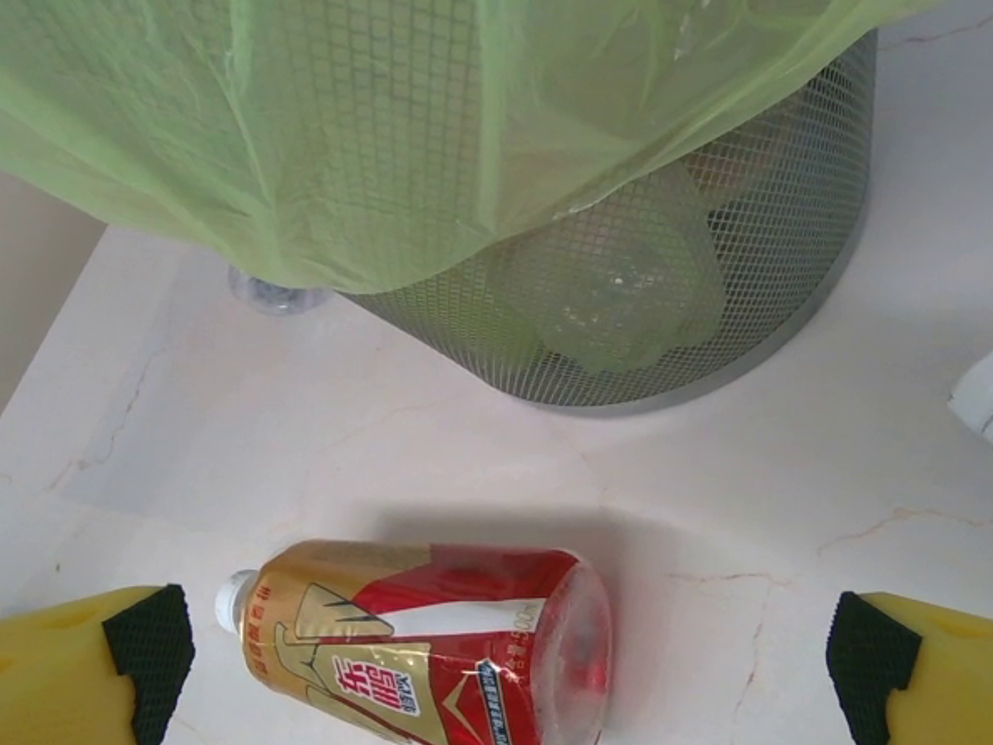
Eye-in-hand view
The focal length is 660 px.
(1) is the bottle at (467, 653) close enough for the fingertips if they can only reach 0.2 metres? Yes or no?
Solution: Yes
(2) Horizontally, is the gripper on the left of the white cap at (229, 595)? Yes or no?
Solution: No
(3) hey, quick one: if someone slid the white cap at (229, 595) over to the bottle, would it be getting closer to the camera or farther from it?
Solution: closer
